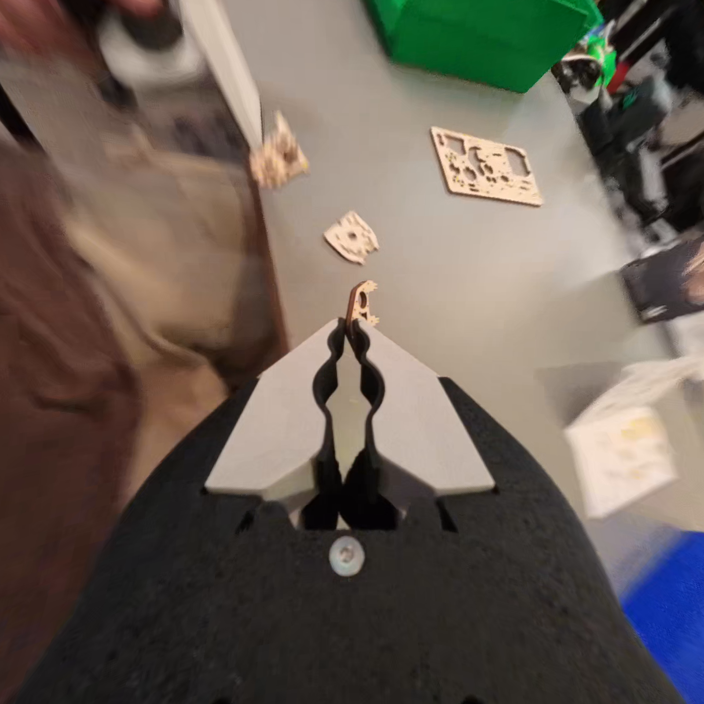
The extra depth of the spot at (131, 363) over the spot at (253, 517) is 137 millimetres.
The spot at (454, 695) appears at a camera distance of 37 millimetres.
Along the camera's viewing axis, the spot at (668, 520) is 351 millimetres out.
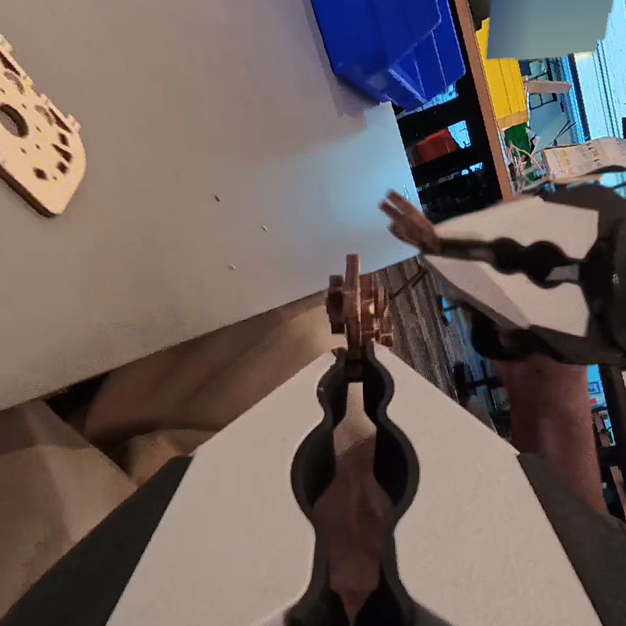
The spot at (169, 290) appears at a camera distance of 218 millimetres.
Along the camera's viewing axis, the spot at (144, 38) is 264 millimetres out.
